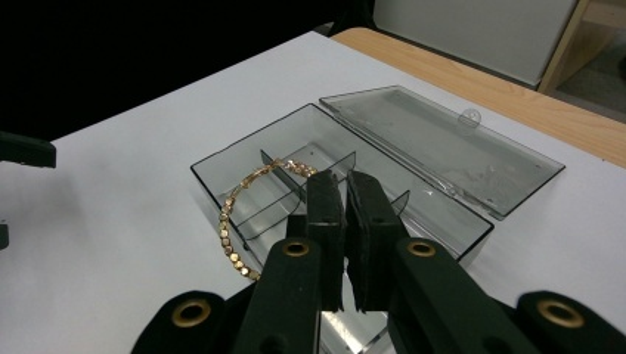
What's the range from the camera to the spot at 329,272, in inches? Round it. Around 3 in.
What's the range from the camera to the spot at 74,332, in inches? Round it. Around 8 in.
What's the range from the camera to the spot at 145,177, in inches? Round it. Around 12 in.
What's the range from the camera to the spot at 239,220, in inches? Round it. Around 10 in.
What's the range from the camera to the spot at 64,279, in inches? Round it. Around 10 in.
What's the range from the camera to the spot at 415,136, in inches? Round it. Around 11 in.
